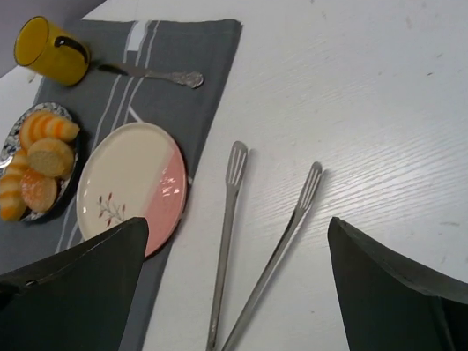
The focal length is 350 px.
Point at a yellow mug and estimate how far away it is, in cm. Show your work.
Position in the image: (46, 49)
Endpoints: (41, 74), (63, 31)
Span in pixels = sqrt((63 - 41)^2 + (74 - 31)^2) = 48 px
Real span ≈ 8.2 cm
Depth = focal length * real span / span in pixels = 350 * 8.2 / 48 = 59.8 cm
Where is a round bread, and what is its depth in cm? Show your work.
Position in the image: (38, 189)
Endpoints: (30, 208), (44, 175)
Span in pixels = sqrt((44 - 30)^2 + (208 - 175)^2) = 36 px
Real span ≈ 5.6 cm
Depth = focal length * real span / span in pixels = 350 * 5.6 / 36 = 54.4 cm
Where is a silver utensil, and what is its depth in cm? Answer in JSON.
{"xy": [238, 157], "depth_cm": 44.5}
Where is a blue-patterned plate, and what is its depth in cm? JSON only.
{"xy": [11, 146], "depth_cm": 64.6}
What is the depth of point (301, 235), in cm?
39.7
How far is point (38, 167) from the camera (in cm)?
54.4
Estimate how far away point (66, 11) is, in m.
0.667
